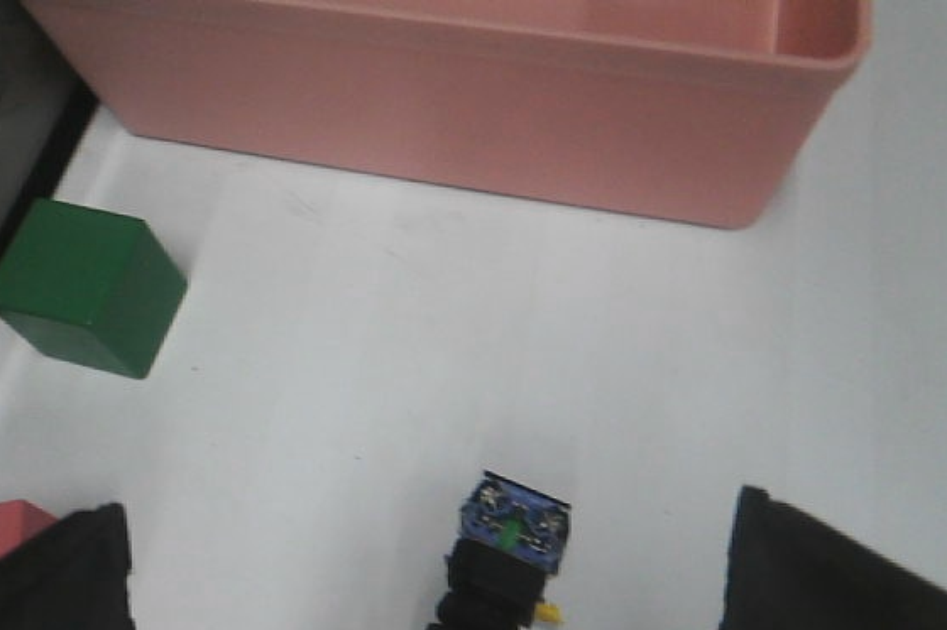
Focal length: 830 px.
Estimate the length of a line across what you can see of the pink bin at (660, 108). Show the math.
Actual size ~ 28.6 cm
Opposite edges: (115, 113), (821, 113)
Size in pixels = 821 - 115 = 706 px
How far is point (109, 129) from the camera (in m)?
0.399
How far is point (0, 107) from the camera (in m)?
0.336
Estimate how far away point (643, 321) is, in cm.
33.5
